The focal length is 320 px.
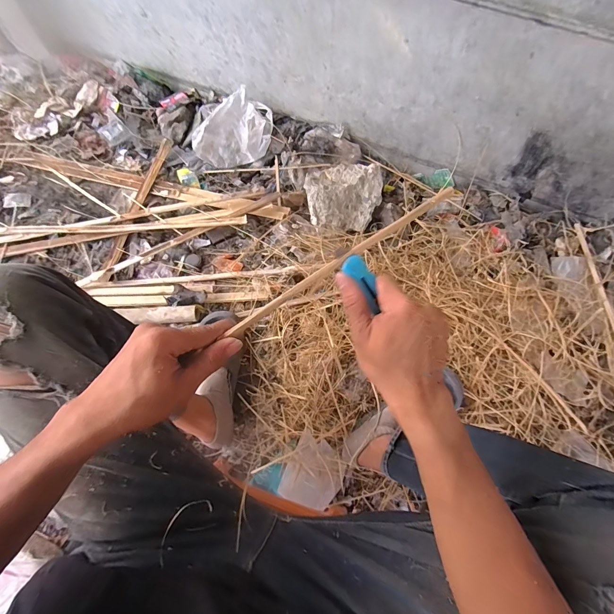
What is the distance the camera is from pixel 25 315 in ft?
1.165

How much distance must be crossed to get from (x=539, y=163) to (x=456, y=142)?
0.222m

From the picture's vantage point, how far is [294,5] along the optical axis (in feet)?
2.553

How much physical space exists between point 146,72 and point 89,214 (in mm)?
545

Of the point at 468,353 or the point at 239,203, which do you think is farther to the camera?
the point at 239,203

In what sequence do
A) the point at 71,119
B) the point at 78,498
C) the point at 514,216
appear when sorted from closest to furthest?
the point at 78,498 < the point at 514,216 < the point at 71,119

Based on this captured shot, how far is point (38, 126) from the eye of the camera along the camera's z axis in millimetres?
1037

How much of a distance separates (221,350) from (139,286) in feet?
2.195

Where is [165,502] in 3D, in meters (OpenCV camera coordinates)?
(-0.175, 0.242, 0.400)

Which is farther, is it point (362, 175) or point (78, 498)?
point (362, 175)

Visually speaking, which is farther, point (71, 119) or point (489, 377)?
point (71, 119)

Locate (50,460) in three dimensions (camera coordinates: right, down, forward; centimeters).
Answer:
(-20.0, 11.9, 25.1)

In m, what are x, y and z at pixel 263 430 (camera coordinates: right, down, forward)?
(-0.101, 0.289, 0.752)

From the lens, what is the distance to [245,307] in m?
0.850

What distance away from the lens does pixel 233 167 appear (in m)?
1.029

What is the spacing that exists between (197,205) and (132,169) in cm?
26.7

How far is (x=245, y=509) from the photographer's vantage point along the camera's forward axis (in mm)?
424

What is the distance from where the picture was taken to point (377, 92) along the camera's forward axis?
2.855 ft

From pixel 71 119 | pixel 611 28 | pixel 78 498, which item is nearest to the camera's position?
pixel 78 498

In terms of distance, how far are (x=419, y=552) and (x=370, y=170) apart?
858mm

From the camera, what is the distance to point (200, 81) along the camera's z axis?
105.2cm

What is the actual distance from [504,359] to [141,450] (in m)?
0.804

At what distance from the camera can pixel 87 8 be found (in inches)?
39.52
